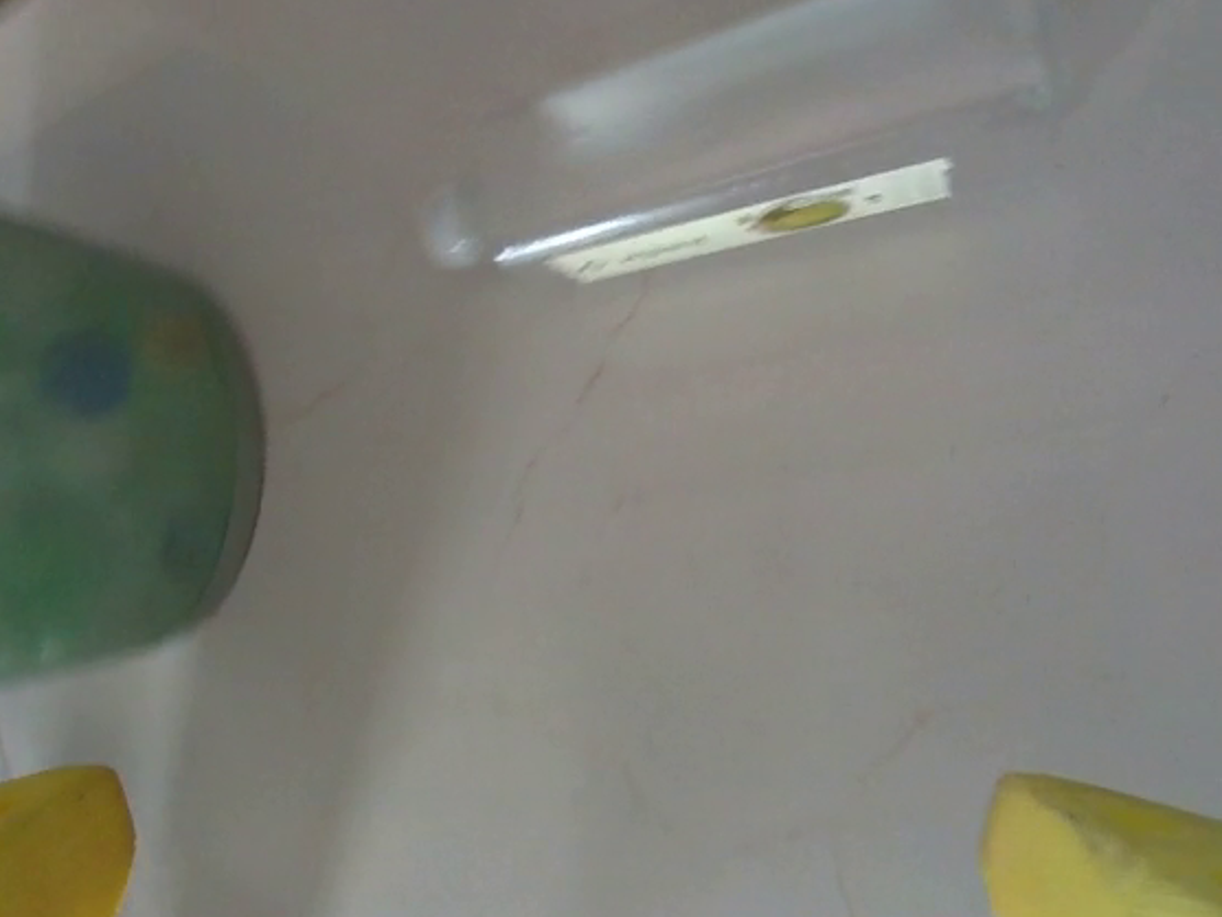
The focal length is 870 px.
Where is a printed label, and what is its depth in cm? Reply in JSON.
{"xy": [911, 187], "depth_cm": 24.9}
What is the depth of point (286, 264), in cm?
41.4
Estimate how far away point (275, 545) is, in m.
0.416
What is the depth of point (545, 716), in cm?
34.2
